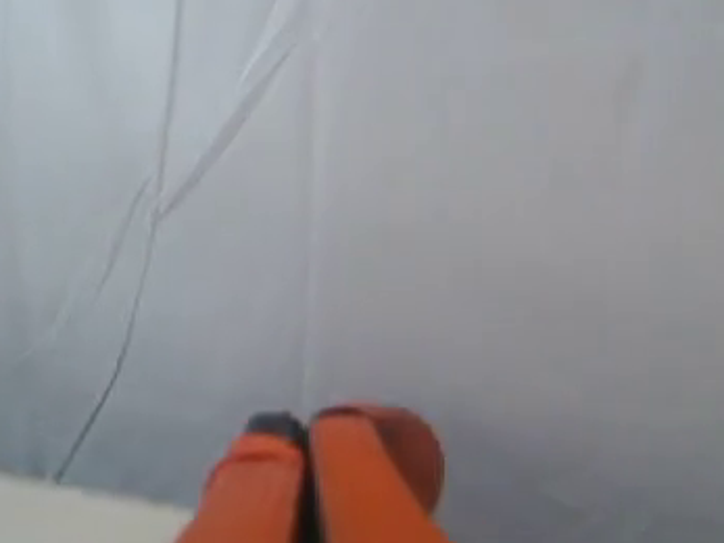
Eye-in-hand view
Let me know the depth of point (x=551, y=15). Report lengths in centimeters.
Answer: In camera coordinates, point (x=551, y=15) has a depth of 75.3 cm.
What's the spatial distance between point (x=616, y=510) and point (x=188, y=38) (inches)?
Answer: Between point (x=616, y=510) and point (x=188, y=38), the distance is 20.3 in.
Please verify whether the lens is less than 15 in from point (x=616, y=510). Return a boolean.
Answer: False
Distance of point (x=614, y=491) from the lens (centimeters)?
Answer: The distance from the camera to point (x=614, y=491) is 83.8 cm.
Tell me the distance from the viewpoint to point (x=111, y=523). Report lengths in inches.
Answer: Point (x=111, y=523) lies at roughly 30.5 in from the camera.
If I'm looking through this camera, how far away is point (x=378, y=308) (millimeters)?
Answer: The distance from the camera to point (x=378, y=308) is 860 mm.
